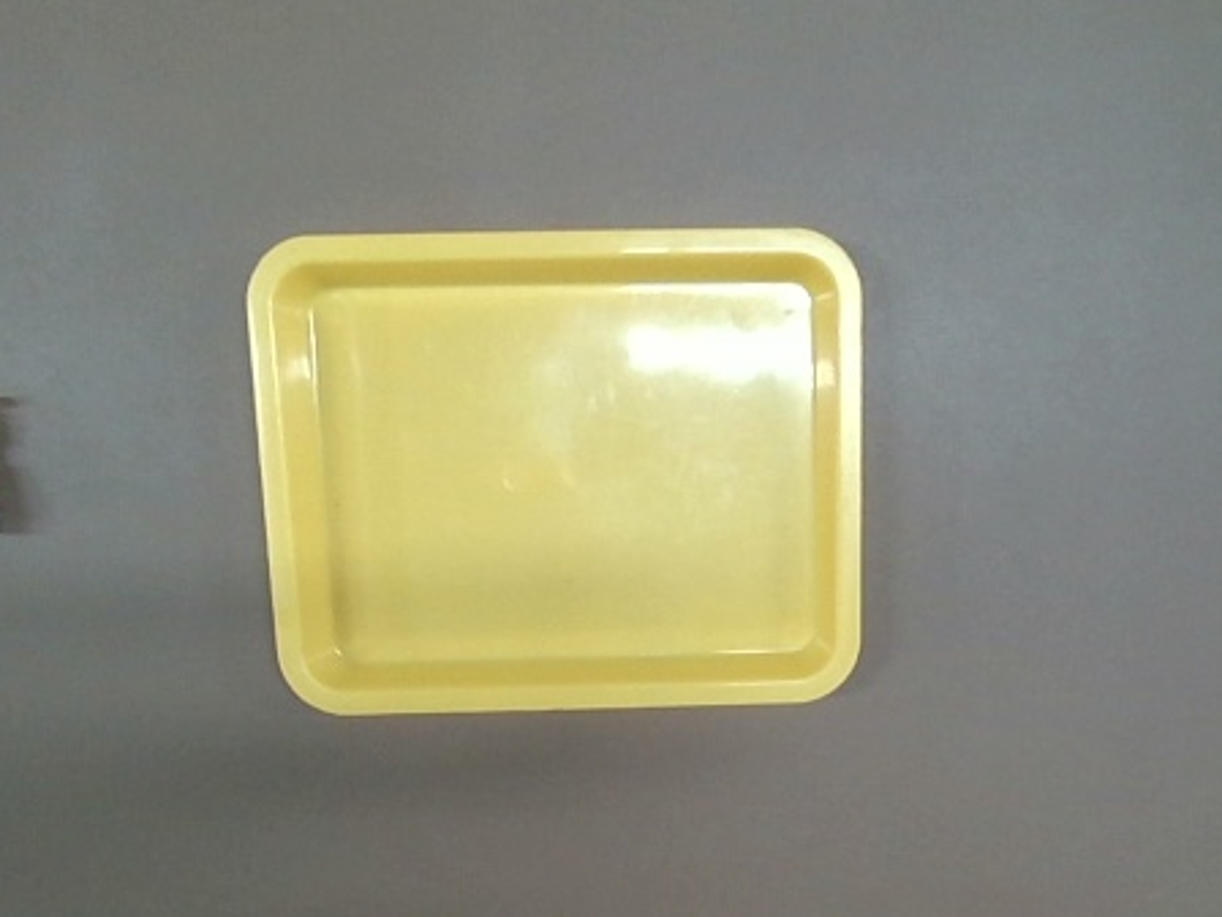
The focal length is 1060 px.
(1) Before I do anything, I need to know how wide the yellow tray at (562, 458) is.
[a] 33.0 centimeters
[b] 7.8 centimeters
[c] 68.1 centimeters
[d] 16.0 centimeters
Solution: a
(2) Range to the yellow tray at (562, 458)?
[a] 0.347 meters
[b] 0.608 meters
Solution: b
